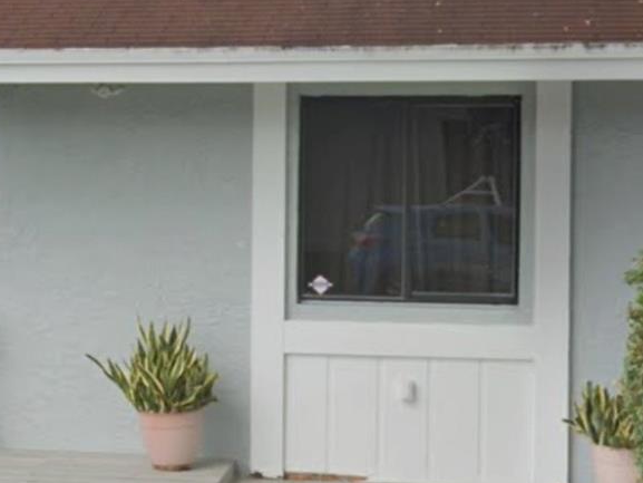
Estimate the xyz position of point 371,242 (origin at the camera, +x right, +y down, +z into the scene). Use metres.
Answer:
(0.29, 0.01, 9.68)

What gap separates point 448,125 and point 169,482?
2.63 m

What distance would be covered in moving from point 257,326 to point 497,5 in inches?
90.8

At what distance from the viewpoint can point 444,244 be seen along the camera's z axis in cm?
966

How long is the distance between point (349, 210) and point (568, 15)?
165cm

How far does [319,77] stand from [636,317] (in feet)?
8.72

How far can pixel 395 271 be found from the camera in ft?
31.7

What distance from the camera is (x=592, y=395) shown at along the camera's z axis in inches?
362

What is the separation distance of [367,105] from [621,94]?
4.68ft

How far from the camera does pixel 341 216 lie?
9.69 meters

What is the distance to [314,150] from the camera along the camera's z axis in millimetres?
9710

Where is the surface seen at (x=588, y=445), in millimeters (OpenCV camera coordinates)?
(1510, 1167, 9483)

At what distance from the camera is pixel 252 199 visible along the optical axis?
380 inches

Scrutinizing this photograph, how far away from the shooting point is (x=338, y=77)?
9006mm

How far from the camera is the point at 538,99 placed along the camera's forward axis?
374 inches

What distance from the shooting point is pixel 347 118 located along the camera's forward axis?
971 centimetres

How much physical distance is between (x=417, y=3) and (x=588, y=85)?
1.08m

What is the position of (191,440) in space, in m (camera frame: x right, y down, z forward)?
(-0.75, 1.15, 9.37)
